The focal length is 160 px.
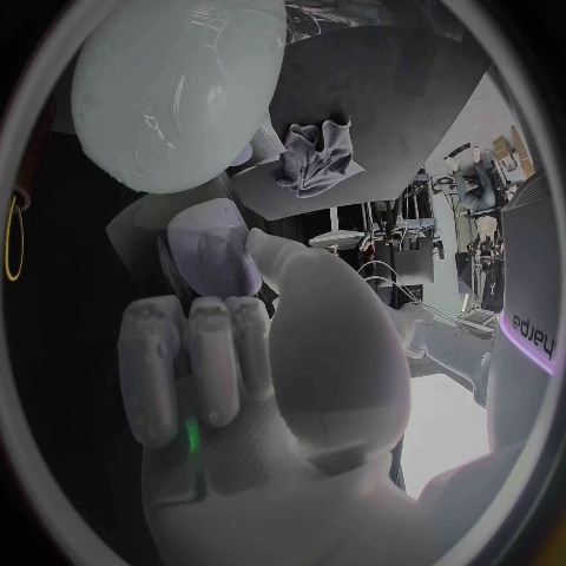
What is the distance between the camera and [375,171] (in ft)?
1.19

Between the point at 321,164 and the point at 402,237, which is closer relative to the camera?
the point at 321,164

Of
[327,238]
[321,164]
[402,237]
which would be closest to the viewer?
[321,164]

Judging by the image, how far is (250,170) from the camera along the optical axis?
0.35 meters

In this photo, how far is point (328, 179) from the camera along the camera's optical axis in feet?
1.34

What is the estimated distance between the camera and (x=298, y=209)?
0.62 meters

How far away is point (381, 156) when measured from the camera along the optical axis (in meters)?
0.30

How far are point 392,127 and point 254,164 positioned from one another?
30.5cm

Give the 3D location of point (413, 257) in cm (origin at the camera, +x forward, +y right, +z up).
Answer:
(110.1, 118.0, 17.7)

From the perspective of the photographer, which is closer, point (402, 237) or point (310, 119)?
point (310, 119)

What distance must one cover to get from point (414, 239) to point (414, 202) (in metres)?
0.42

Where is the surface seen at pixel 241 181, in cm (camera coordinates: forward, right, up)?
(39.0, -10.3, 22.1)

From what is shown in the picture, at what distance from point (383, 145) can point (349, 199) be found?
28.7 cm

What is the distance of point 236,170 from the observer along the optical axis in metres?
0.33

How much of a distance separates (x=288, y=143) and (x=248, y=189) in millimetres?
202

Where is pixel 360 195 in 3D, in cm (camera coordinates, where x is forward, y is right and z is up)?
(51.0, 30.0, 26.0)

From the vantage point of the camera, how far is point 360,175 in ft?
1.27

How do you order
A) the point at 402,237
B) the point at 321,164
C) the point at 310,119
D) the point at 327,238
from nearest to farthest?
the point at 310,119
the point at 321,164
the point at 402,237
the point at 327,238

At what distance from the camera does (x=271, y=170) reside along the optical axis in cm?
36.3

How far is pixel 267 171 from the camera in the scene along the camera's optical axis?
36.7 centimetres

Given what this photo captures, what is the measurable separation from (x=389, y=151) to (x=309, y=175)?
8.29 inches

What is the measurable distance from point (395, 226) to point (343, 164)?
1.671ft
